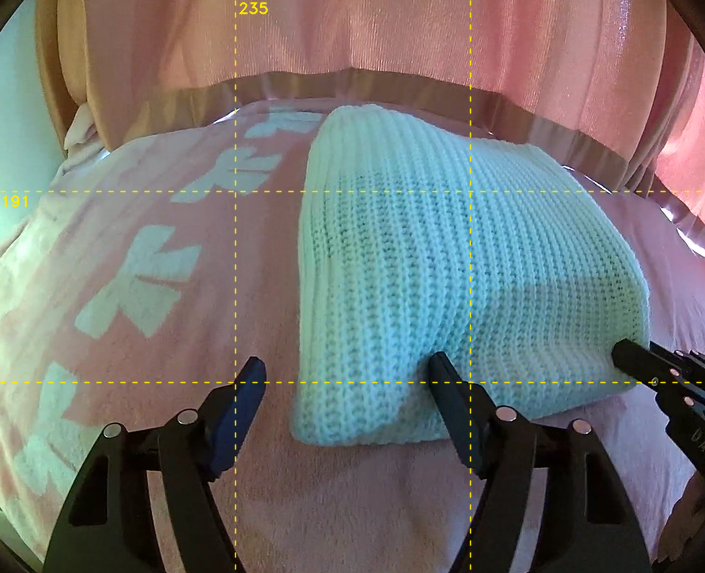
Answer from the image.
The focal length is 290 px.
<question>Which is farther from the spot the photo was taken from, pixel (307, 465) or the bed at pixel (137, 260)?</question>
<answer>the bed at pixel (137, 260)</answer>
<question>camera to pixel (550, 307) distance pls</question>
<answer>approximately 0.111 m</answer>
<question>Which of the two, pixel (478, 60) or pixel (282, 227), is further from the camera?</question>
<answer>pixel (478, 60)</answer>
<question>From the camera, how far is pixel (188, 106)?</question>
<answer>approximately 0.296 m</answer>
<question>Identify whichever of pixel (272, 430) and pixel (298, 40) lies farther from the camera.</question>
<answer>pixel (298, 40)</answer>
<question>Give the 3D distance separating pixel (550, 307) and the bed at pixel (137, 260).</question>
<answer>approximately 0.267 m</answer>
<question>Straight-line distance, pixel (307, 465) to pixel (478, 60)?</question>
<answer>approximately 0.472 m</answer>
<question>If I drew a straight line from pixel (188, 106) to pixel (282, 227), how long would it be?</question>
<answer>approximately 0.293 m</answer>
